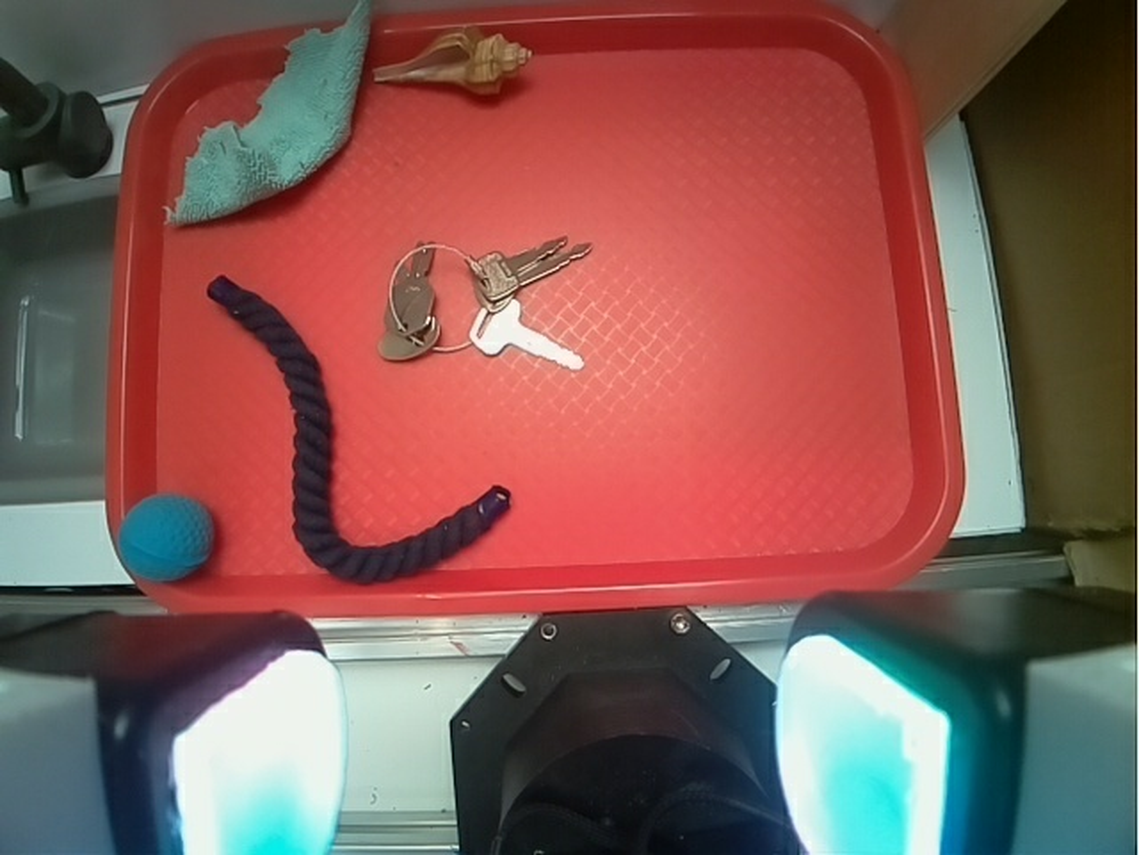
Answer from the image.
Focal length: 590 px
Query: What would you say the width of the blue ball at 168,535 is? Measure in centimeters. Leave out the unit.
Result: 4
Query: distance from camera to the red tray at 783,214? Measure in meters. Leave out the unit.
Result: 0.28
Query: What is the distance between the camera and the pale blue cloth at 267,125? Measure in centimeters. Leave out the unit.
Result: 27
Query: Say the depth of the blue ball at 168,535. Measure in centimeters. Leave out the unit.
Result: 25
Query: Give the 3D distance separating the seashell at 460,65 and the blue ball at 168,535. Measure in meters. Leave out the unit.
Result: 0.26
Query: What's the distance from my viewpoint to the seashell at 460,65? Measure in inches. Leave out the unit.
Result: 11
